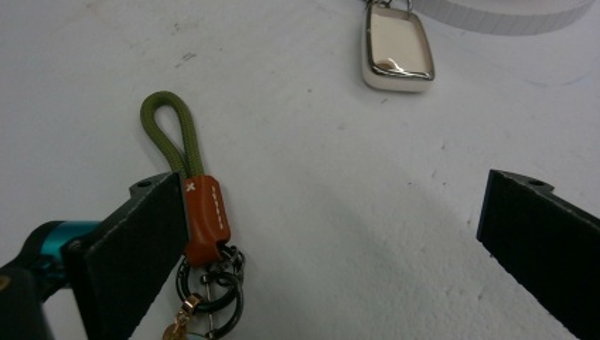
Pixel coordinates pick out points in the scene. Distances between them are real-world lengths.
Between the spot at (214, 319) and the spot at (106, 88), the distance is 15.0 centimeters.
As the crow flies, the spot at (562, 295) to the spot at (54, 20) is 30.7 centimeters.
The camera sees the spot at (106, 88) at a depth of 18.5 centimeters.
